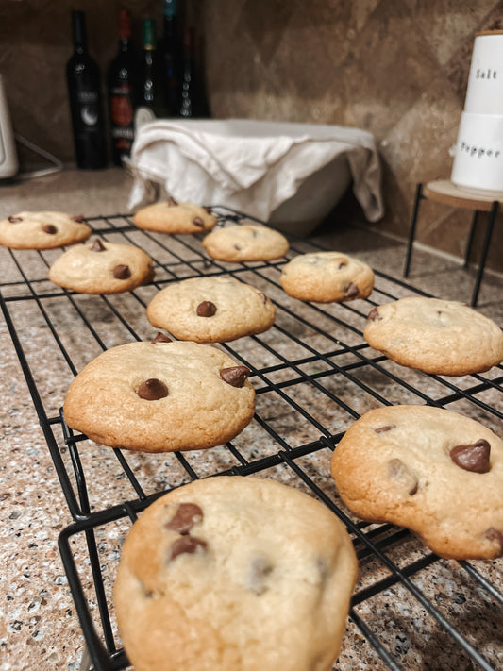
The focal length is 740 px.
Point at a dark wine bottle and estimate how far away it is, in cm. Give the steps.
Pixel: (123, 91)
Edges: (121, 164), (126, 9)
Apparent size = sqrt((126 - 121)^2 + (164 - 9)^2) = 155 px
True size: about 28.2 cm
Depth = focal length * true size / apparent size = 740 * 28.2 / 155 = 134.6 cm
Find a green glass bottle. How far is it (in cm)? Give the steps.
Pixel: (152, 72)
Edges: (147, 19), (157, 116)
Apparent size = sqrt((157 - 147)^2 + (116 - 19)^2) = 98 px
True size: about 17.9 cm
Depth = focal length * true size / apparent size = 740 * 17.9 / 98 = 135.2 cm
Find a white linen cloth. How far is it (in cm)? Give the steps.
Pixel: (249, 162)
Edges: (130, 160), (379, 166)
Apparent size = sqrt((379 - 130)^2 + (166 - 160)^2) = 249 px
True size: about 33.6 cm
Depth = focal length * true size / apparent size = 740 * 33.6 / 249 = 99.9 cm
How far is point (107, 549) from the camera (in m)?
0.60
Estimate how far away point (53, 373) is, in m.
0.74
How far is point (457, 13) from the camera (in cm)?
90.2
